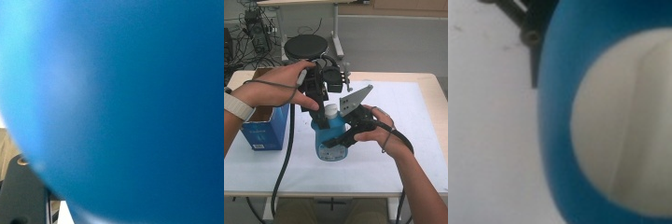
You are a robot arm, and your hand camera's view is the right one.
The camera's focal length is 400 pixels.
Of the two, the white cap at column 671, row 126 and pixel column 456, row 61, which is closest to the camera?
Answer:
the white cap at column 671, row 126
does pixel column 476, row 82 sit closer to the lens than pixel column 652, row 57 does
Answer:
no
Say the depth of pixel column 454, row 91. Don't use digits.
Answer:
thirty-five centimetres
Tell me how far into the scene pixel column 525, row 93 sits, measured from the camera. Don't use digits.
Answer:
thirty-five centimetres
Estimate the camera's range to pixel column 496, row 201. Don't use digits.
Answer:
thirty-six centimetres
